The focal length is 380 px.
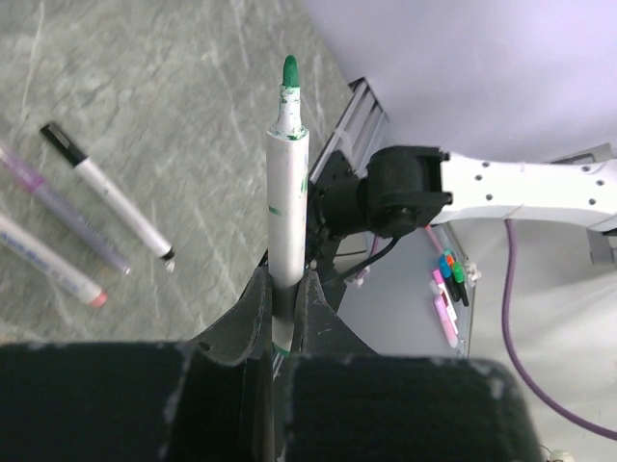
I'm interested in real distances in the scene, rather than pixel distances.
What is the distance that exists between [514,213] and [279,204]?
34.5 cm

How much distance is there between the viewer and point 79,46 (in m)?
0.278

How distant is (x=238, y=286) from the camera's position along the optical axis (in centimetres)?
35.4

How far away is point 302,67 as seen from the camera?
1.654ft

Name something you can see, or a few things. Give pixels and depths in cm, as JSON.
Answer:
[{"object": "green pen", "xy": [286, 192], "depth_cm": 11.0}]

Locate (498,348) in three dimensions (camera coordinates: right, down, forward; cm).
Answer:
(61.2, 36.9, 119.5)

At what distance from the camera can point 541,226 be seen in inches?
32.90

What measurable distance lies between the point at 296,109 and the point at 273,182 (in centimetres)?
2.2

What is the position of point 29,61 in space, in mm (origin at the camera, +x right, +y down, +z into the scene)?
(-186, -116, 250)

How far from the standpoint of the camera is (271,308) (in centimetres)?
10.0

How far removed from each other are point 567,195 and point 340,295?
0.263 m

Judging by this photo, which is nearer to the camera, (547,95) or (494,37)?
(494,37)

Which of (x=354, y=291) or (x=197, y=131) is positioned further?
(x=354, y=291)

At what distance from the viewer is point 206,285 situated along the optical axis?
1.076ft

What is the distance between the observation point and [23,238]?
0.748 feet

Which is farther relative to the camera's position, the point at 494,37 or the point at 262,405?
the point at 494,37

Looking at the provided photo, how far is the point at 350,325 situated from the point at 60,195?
34.8 cm

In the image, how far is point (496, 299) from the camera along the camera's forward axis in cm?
104.2
